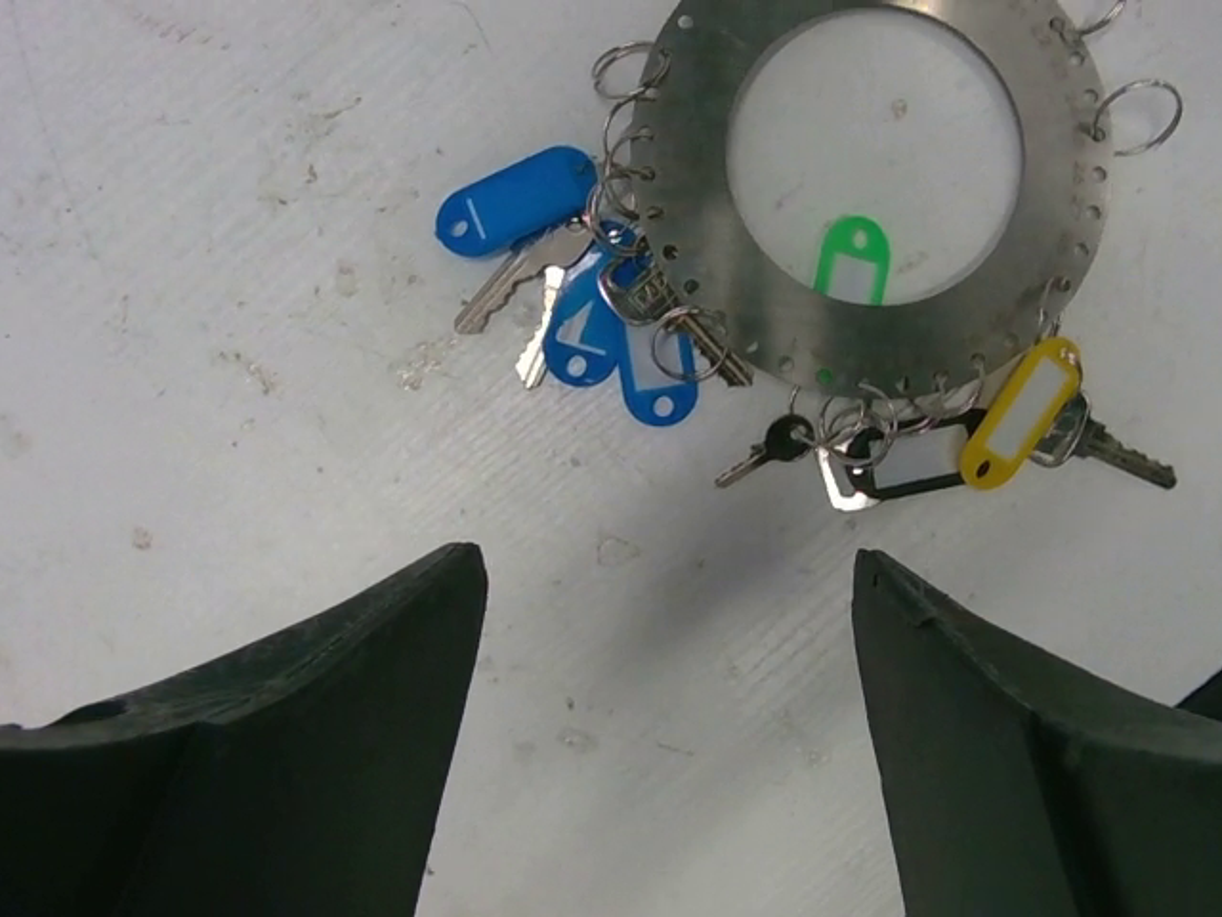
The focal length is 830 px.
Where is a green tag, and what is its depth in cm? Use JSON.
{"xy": [854, 258], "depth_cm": 24.1}
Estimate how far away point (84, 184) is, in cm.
24.1
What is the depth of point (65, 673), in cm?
24.8
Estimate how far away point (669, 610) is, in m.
0.248
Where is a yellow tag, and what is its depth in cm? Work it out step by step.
Location: (1020, 411)
Edge pixels: (967, 484), (1074, 345)
Apparent span = √((1074 - 967)² + (484 - 345)²) = 175 px
True span ≈ 4.9 cm
Distance from the camera = focal length · true span / apparent span = 830 · 4.9 / 175 = 23.2 cm
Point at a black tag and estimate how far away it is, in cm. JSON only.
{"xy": [902, 465], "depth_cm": 24.5}
